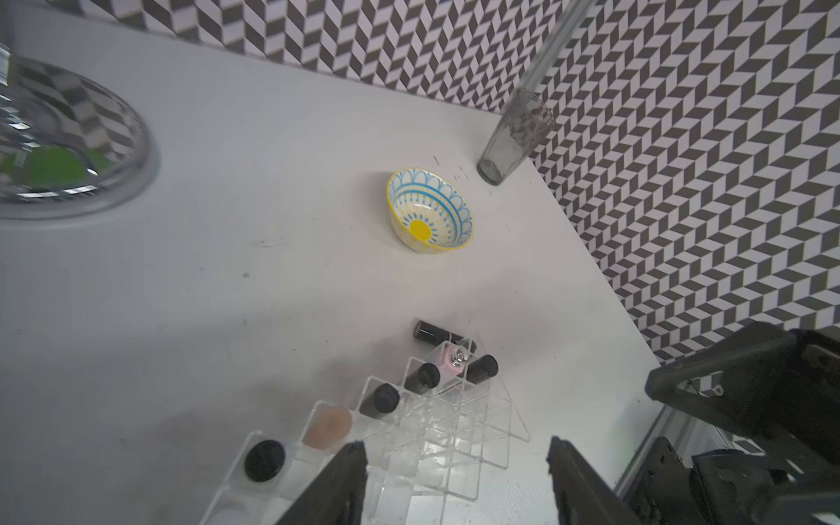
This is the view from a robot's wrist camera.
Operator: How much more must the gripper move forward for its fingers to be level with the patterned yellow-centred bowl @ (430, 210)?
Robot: 358 millimetres
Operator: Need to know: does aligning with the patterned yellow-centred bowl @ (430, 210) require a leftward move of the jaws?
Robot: yep
